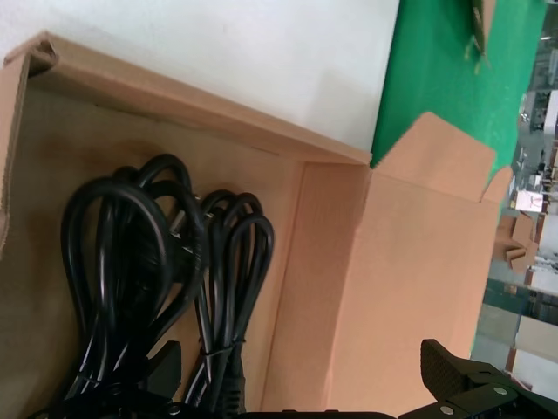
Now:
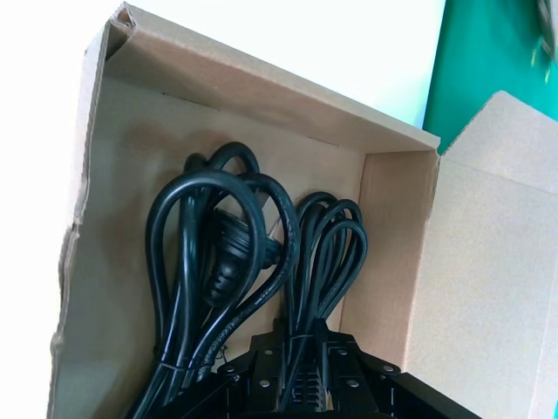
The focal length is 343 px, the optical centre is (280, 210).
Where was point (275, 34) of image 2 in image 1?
[243, 13]
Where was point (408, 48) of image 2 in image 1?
[358, 25]
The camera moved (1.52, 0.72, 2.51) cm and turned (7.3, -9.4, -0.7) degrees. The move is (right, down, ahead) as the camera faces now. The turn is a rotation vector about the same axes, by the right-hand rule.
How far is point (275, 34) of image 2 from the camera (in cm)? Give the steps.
Same point in image 1: (243, 13)
Lens distortion: small
Without the rotation = (243, 13) rotated by (-7.3, 9.4, 0.7) degrees = (302, 68)
Parallax in y = 68 - 34 = 34 px
Pixels from centre = 68 - 210 = -142 px
Depth = (focal length · move down - pixels from centre · move ahead) / parallax = (343 · 0.72 - (-142) · 2.51) / 34 = (246.96 - (-356.42)) / 34 = 603.38 / 34 = 17.7 cm
